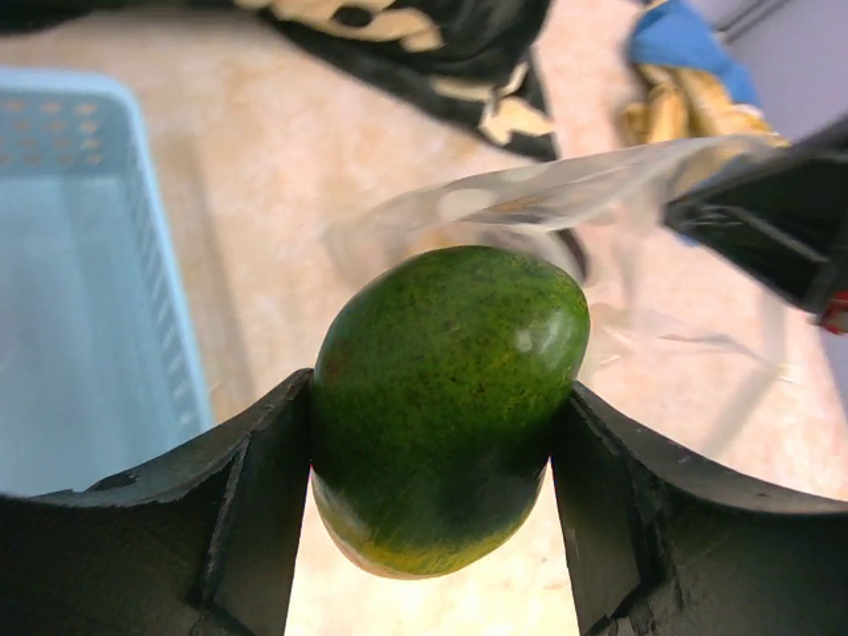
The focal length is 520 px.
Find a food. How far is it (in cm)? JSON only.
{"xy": [445, 370], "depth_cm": 10.4}
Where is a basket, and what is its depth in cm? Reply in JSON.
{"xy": [104, 387], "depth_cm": 29.5}
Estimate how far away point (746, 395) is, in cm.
59.1
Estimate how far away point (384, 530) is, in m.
0.116
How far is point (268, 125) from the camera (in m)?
0.387
